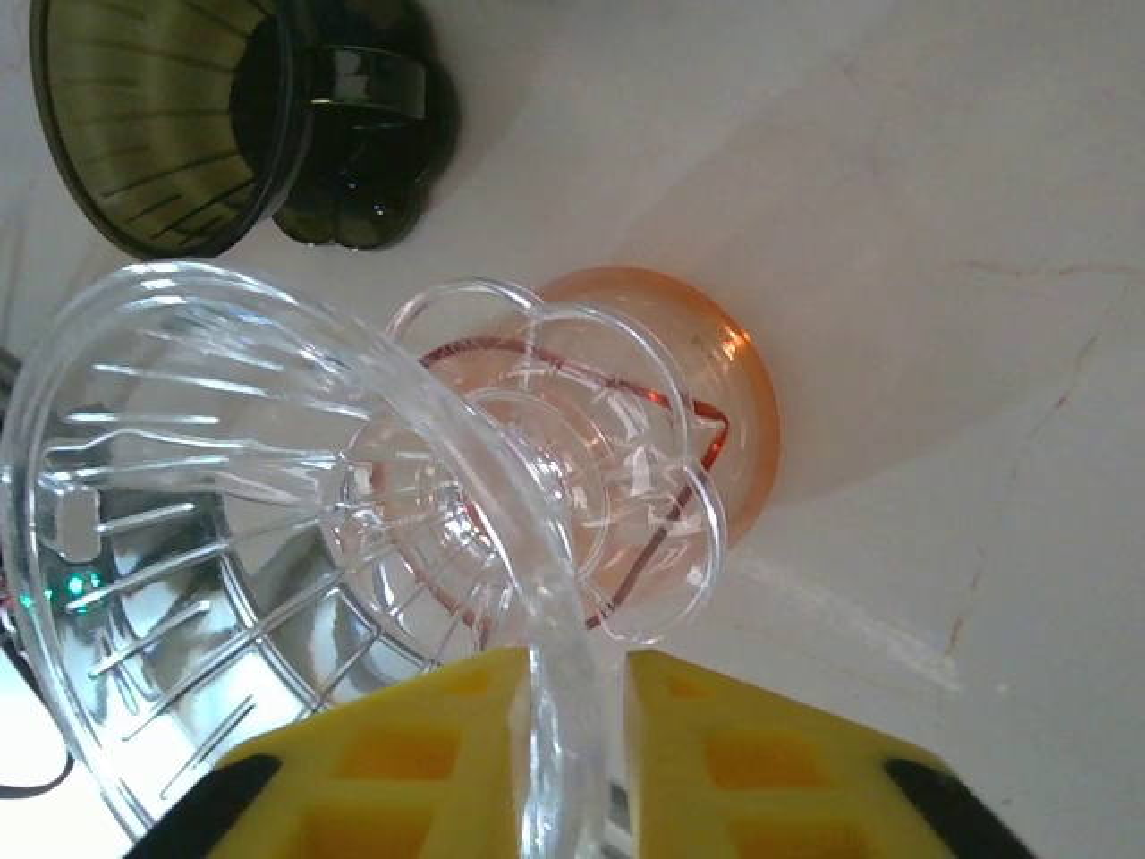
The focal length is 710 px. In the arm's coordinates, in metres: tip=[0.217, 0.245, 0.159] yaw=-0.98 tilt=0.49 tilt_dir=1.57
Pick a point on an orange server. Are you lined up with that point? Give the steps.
Orange server: pixel (716, 403)
Going straight down, the gripper lands at: (762, 451)
Offset right in the image ≈ -0.016 m
Offset up in the image ≈ 0.014 m
Image right, in the arm's axes = (cos(yaw), sin(yaw)) = (cos(-0.98), sin(-0.98)) = (0.557, -0.830)
Image up, in the arm's axes = (-sin(yaw), cos(yaw)) = (0.830, 0.557)
Move = offset right × image right + offset up × image up = -0.016 × (0.557, -0.830) + 0.014 × (0.830, 0.557) = (0.003, 0.021) m
New position = tip + move = (0.217, 0.245) + (0.003, 0.021) = (0.220, 0.266) m
Length of the move = √(0.003² + 0.021²) = 0.021 m
Lined up (within 0.02 m)? 0.021 ≥ 0.02, so no
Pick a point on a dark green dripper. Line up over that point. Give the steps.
Dark green dripper: pixel (170, 108)
Going straight down, the gripper lands at: (762, 451)
Offset right in the image ≈ -0.191 m
Offset up in the image ≈ 0.110 m
Image right, in the arm's axes = (cos(yaw), sin(yaw)) = (cos(-0.98), sin(-0.98)) = (0.557, -0.830)
Image up, in the arm's axes = (-sin(yaw), cos(yaw)) = (0.830, 0.557)
Move = offset right × image right + offset up × image up = -0.191 × (0.557, -0.830) + 0.110 × (0.830, 0.557) = (-0.015, 0.220) m
New position = tip + move = (0.217, 0.245) + (-0.015, 0.220) = (0.202, 0.465) m
Length of the move = √((-0.015)² + 0.220²) = 0.221 m
Already lined up (within 0.02 m)? 0.221 ≥ 0.02, so no
